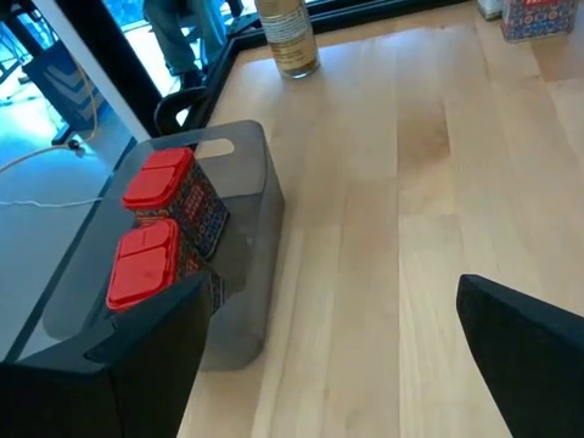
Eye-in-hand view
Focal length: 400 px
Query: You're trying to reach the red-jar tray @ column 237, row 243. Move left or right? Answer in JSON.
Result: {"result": "left"}
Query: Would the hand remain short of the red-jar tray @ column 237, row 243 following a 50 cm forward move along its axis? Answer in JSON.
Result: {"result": false}
